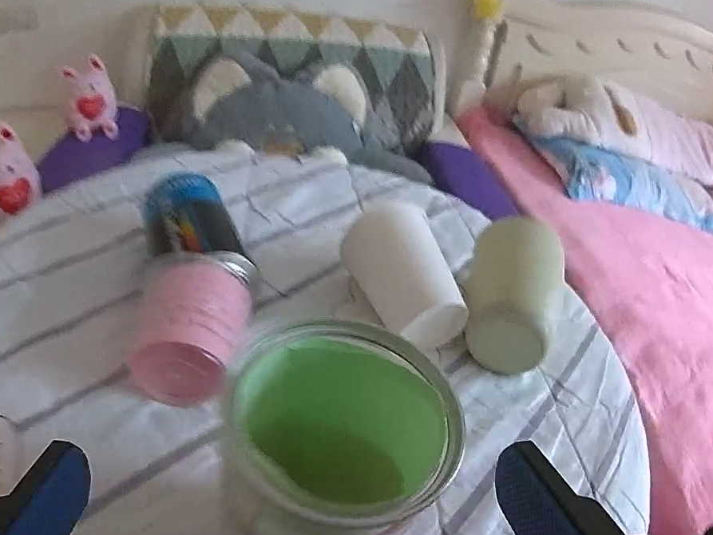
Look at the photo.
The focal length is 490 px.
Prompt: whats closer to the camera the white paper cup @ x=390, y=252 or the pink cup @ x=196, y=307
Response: pink cup

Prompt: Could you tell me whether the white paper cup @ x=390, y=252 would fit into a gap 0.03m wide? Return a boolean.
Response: false

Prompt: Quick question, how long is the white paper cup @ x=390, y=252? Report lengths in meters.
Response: 0.104

